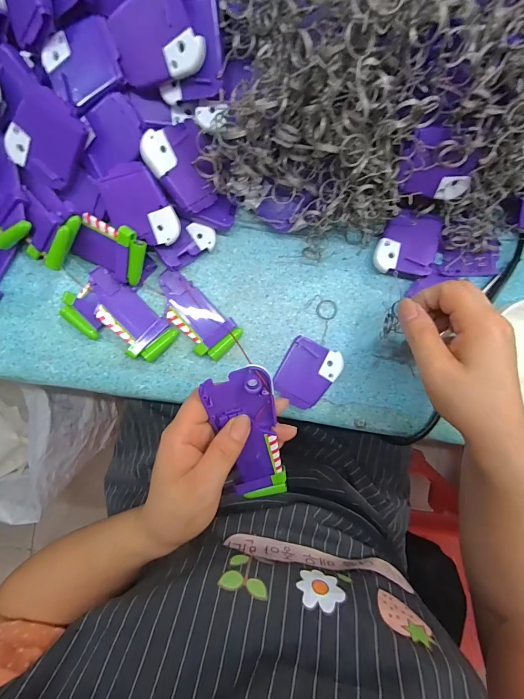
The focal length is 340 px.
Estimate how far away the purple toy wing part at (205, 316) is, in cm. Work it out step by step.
Opposite edges: (159, 279), (232, 347)
True size ≈ 9.1 cm
Size in the image = √((232 − 159)² + (347 − 279)²) = 100 px
Distance from the camera = focal length × true size / size in the image = 340 × 9.1 / 100 = 30.9 cm
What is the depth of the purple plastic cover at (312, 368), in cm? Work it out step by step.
Opposite edges: (322, 345), (290, 404)
True size ≈ 6.3 cm
Size in the image = √((322 − 290)² + (404 − 345)²) = 67 px
Distance from the camera = focal length × true size / size in the image = 340 × 6.3 / 67 = 32.0 cm
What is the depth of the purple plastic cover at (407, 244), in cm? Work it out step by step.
Opposite edges: (410, 212), (399, 273)
True size ≈ 5.8 cm
Size in the image = √((410 − 399)² + (273 − 212)²) = 62 px
Distance from the camera = focal length × true size / size in the image = 340 × 5.8 / 62 = 31.8 cm
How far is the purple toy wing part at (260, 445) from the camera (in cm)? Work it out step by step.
Opposite edges: (233, 371), (276, 494)
True size ≈ 10.3 cm
Size in the image = √((276 − 233)² + (494 − 371)²) = 130 px
Distance from the camera = focal length × true size / size in the image = 340 × 10.3 / 130 = 26.9 cm
